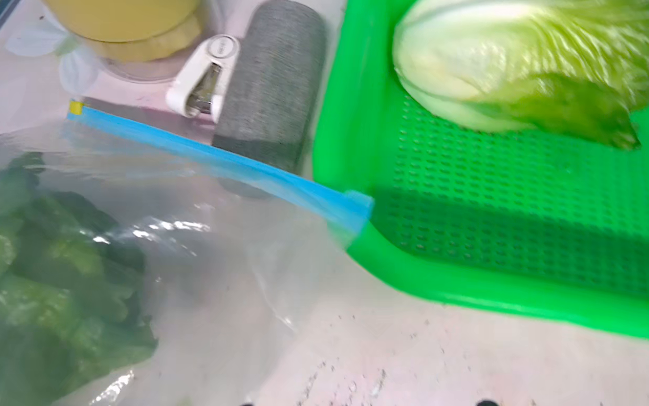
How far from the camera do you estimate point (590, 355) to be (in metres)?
0.220

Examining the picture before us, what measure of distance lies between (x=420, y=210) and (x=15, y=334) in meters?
0.223

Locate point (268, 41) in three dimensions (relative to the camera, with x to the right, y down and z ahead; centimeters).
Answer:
(-4.0, -11.2, 27.1)

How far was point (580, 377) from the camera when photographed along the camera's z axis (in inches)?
8.52

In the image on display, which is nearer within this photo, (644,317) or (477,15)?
(644,317)

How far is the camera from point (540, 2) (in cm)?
18.9

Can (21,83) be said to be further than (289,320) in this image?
Yes

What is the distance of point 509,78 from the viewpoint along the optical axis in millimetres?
209

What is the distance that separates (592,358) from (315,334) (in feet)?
0.625

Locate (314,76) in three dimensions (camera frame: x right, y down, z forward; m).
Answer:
(-0.006, -0.089, 0.273)

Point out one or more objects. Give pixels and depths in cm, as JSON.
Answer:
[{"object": "grey cylinder", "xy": [272, 71], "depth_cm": 26.3}]

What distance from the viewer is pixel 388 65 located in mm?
282

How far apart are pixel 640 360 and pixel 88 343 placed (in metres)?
0.332

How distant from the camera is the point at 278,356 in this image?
0.228 metres

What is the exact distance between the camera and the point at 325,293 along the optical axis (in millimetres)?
240

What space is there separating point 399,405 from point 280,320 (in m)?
0.091

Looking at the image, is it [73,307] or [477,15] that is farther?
[477,15]

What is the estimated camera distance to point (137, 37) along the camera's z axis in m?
0.252
